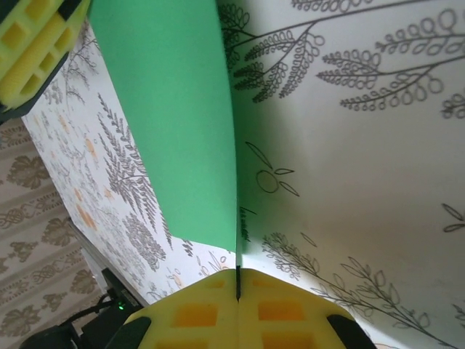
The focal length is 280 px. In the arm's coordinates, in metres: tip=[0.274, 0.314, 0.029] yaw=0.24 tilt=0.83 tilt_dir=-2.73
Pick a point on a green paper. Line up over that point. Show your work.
Green paper: pixel (160, 45)
Going straight down, the gripper lands at: (271, 254)
Error right in the picture ≈ -0.048 m
Error up in the picture ≈ 0.066 m
Picture right, in the arm's axes = (cos(yaw), sin(yaw)) = (cos(0.24), sin(0.24)) = (0.971, 0.238)
Picture up, in the arm's axes = (-sin(yaw), cos(yaw)) = (-0.238, 0.971)
Move = error right · picture right + error up · picture up = -0.048 · (0.971, 0.238) + 0.066 · (-0.238, 0.971) = (-0.062, 0.053) m
Target = tip + move = (0.274, 0.314) + (-0.062, 0.053) = (0.212, 0.367) m
Distance to move = √((-0.062)² + 0.053²) = 0.082 m
Lined up before the move (within 0.02 m)? 0.082 ≥ 0.02, so no
